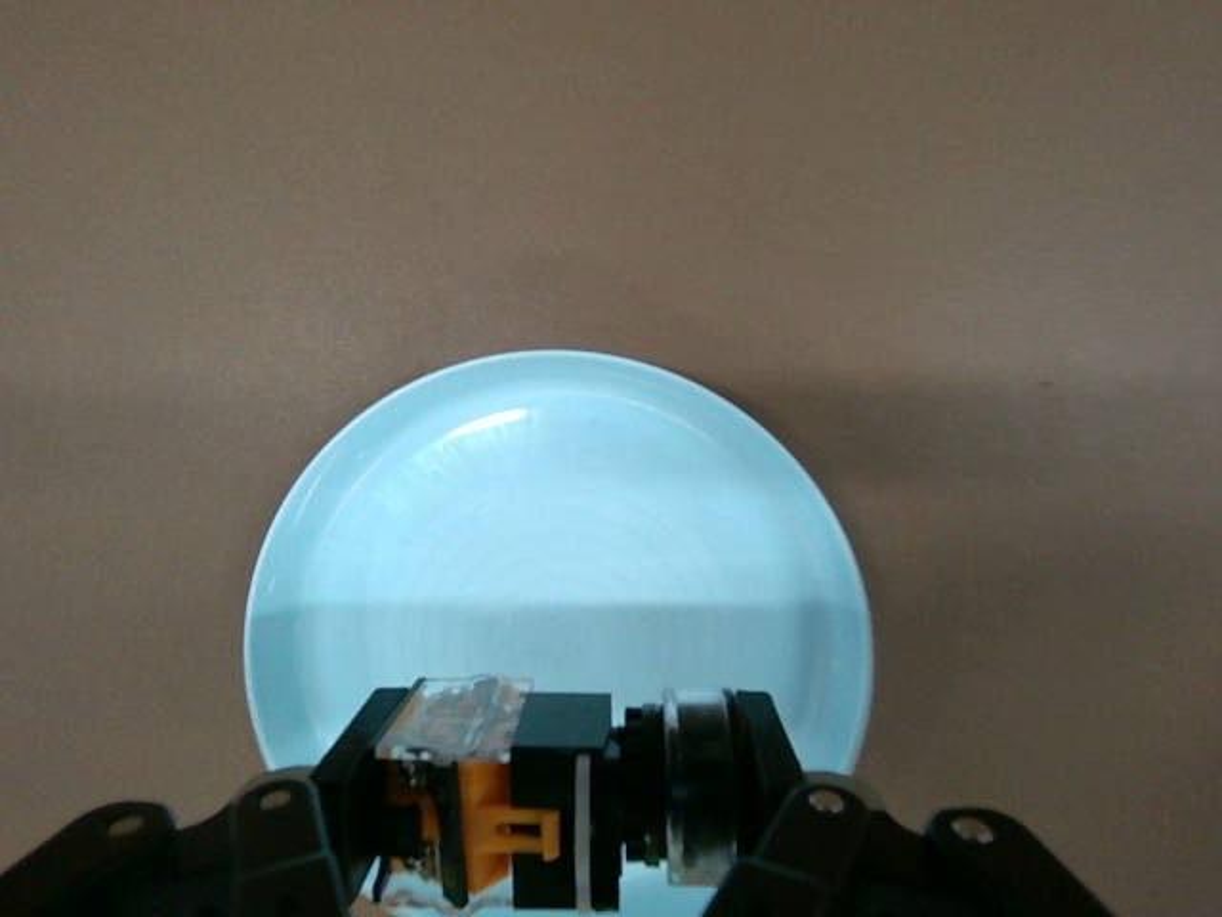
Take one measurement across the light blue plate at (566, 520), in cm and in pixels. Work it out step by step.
Real span ~ 17.4 cm
Opposite edges: (261, 558), (854, 562)
Span in pixels = sqrt((854 - 261)**2 + (562 - 558)**2) = 593 px
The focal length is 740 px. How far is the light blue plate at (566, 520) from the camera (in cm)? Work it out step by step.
Depth = focal length * real span / span in pixels = 740 * 17.4 / 593 = 21.7 cm
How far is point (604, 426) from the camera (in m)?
0.221
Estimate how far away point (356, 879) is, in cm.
12.3
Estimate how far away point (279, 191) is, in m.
0.225
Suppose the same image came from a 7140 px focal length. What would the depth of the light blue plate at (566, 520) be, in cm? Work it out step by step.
Depth = focal length * real span / span in pixels = 7140 * 17.4 / 593 = 209.5 cm
